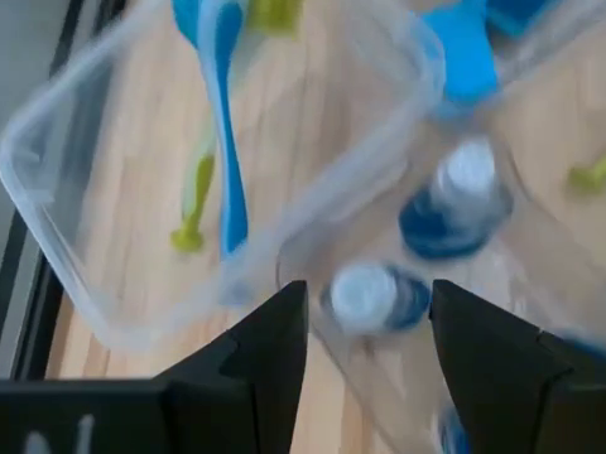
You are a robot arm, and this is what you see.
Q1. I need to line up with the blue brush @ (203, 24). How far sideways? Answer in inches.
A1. left 3.7

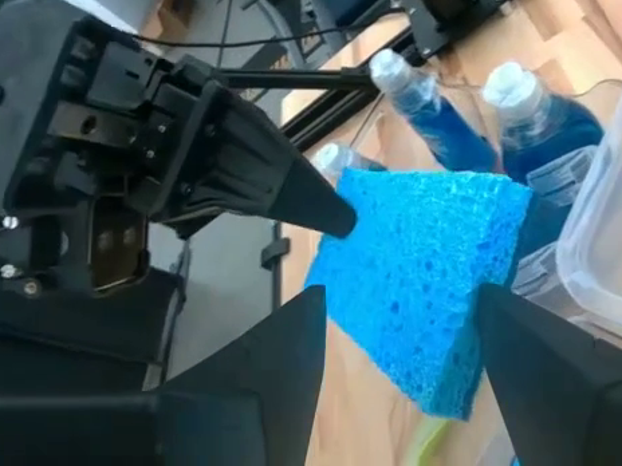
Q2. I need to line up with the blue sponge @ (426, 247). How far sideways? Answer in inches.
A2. right 0.4

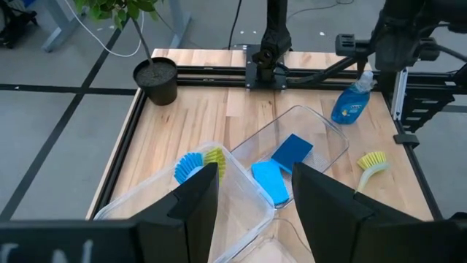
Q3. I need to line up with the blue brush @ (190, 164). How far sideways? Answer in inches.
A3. left 3.5

